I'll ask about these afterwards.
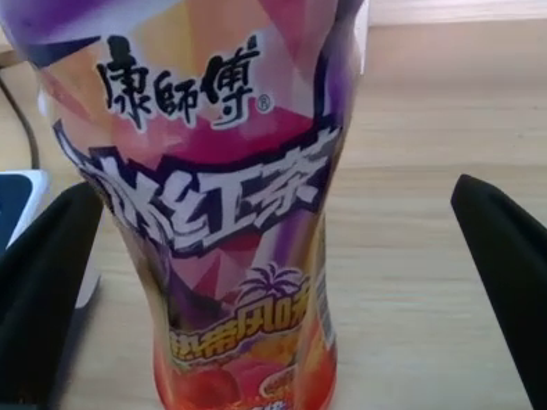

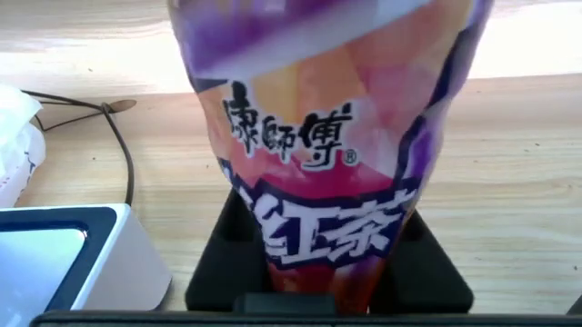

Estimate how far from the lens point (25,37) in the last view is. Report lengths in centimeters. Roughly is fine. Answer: 38
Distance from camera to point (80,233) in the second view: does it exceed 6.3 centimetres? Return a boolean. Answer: true
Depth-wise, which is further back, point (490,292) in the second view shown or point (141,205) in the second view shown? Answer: point (141,205) in the second view shown
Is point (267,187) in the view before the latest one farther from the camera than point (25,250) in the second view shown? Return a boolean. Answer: false
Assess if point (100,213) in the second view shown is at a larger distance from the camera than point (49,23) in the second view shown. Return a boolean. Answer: false
